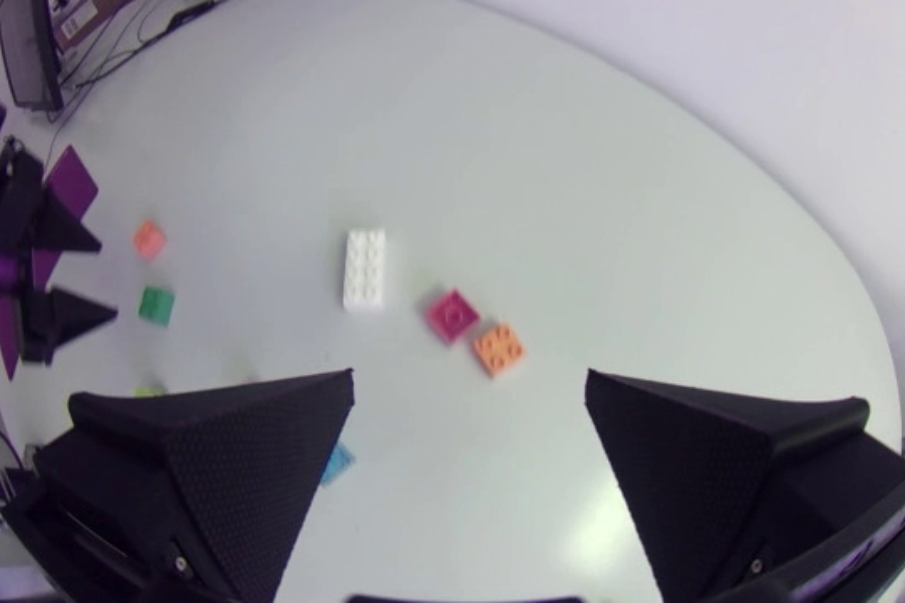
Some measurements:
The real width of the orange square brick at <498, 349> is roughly 0.032 m.
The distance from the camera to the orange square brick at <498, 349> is 0.284 m.
